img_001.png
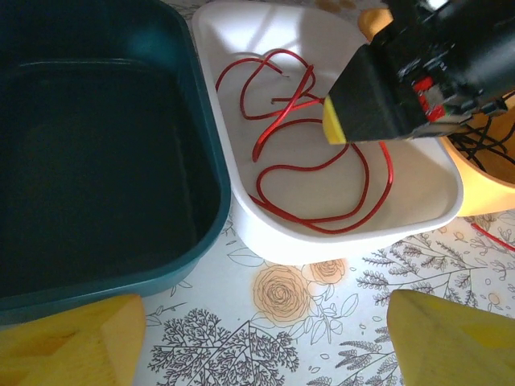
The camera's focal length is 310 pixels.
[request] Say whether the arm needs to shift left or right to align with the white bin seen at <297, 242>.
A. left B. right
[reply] B. right
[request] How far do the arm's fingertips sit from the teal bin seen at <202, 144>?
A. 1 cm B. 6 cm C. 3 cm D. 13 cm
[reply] D. 13 cm
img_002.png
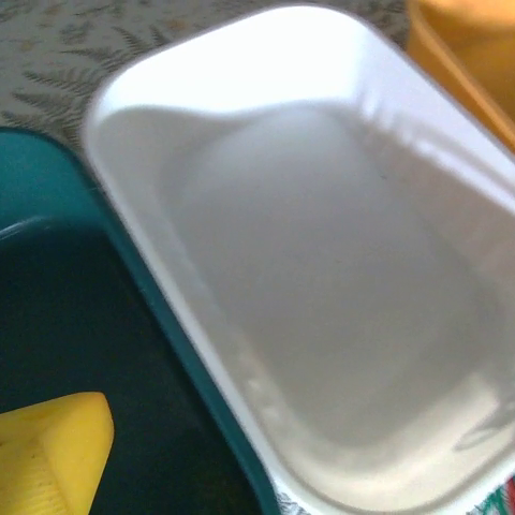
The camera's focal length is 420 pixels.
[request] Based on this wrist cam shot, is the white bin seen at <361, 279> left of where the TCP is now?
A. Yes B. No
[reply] B. No
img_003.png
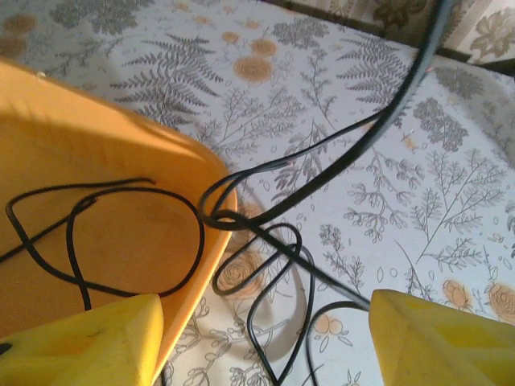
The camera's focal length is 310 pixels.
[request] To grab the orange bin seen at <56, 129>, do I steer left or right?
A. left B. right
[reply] A. left
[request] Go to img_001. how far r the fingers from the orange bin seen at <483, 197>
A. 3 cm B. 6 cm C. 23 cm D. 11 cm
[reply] C. 23 cm
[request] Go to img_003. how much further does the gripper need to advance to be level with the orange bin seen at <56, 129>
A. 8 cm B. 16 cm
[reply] B. 16 cm
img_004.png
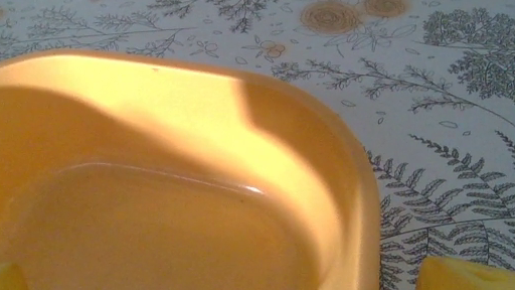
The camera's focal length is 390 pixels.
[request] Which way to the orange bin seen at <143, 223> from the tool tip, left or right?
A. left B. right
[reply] A. left
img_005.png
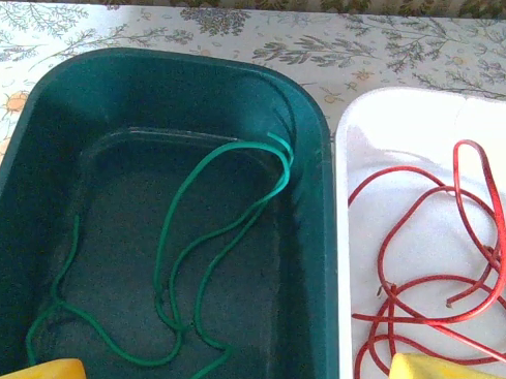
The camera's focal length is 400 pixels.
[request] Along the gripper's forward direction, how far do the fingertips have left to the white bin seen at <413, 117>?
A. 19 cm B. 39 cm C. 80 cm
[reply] A. 19 cm
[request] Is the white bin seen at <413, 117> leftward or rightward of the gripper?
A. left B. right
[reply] B. right
